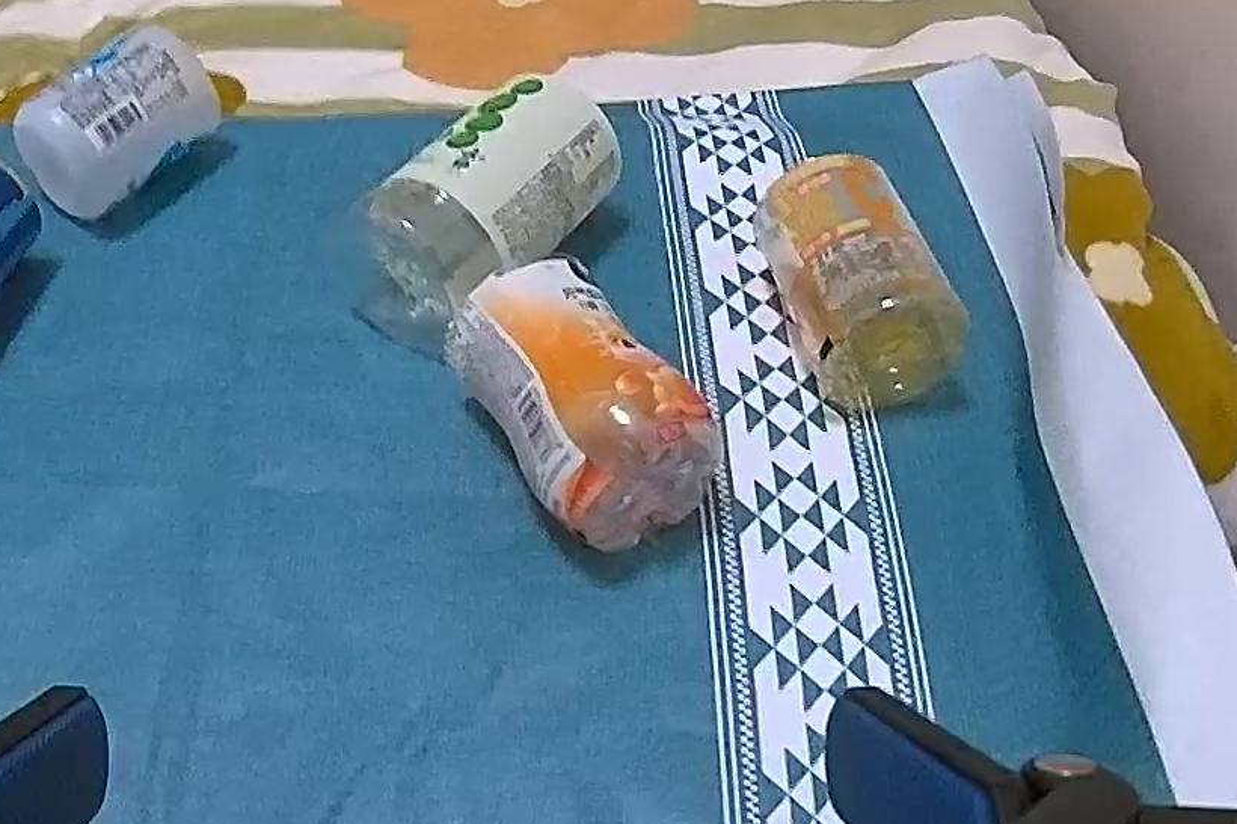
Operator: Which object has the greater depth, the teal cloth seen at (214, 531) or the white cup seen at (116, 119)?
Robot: white cup
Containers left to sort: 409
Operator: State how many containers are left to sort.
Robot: There are 409 containers left to sort.
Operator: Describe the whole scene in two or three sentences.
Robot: Several plastic containers with printed labels lie on their sides on a teal cloth that has a white band of dark geometric shapes. The cloth is spread over a striped, floral fabric, and its right edge is folded to show a pale underside. Dark blue gripper fingers reach in at the bottom of the view.
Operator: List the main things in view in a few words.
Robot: Plastic containers, patterned cloth, floral fabric, gripper fingers
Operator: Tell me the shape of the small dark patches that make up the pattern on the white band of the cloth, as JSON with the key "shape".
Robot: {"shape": "triangle"}
